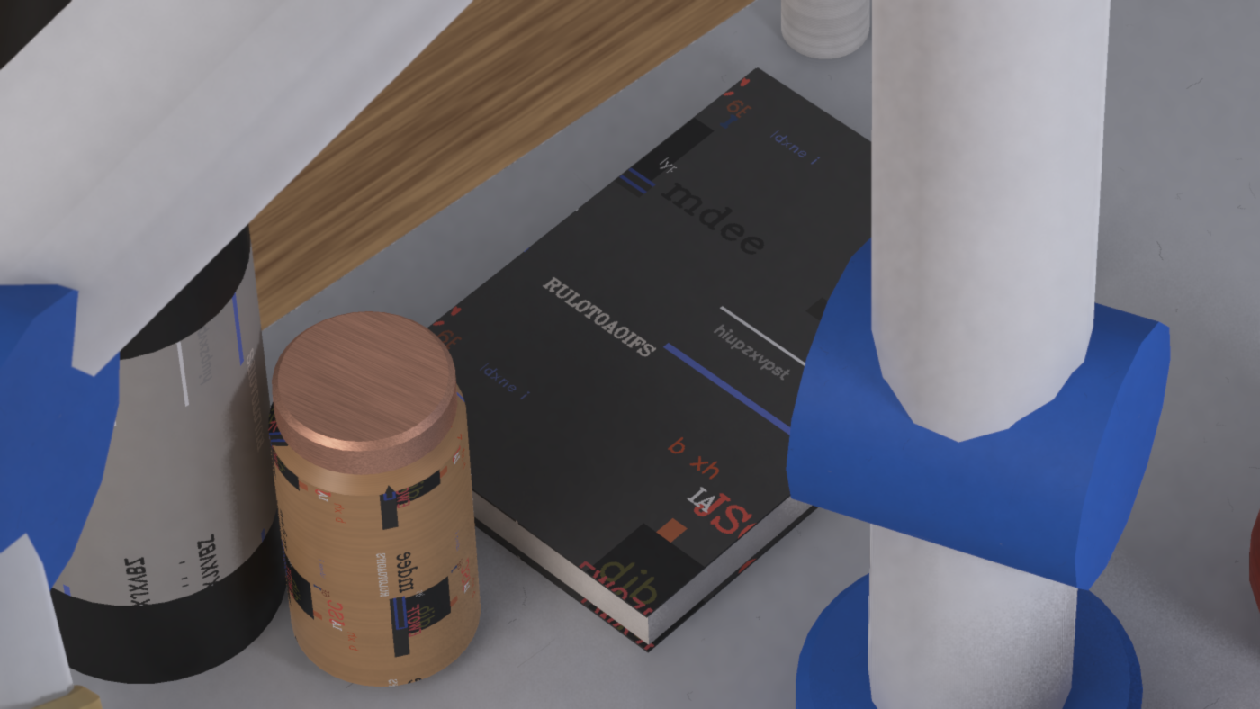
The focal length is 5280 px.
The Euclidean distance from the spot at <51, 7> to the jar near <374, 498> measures 0.20 metres.
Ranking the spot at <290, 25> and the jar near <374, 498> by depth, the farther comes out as the jar near <374, 498>.
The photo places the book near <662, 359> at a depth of 1.72 metres.
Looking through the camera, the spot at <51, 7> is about 1.47 metres away.
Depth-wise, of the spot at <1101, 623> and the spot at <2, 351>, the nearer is the spot at <2, 351>.
